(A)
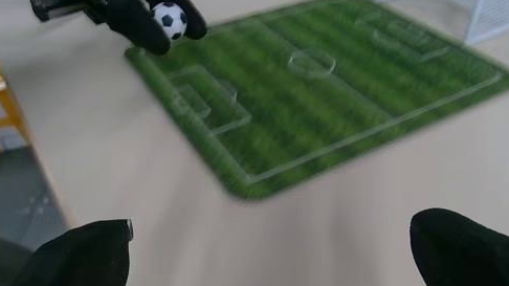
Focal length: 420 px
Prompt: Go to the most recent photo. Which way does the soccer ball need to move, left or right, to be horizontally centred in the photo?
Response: right

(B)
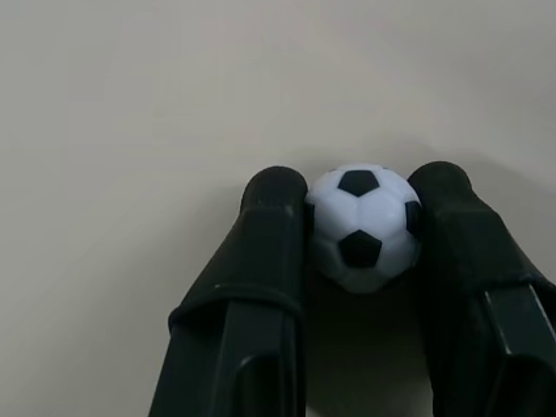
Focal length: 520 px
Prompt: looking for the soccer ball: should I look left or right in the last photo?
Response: right

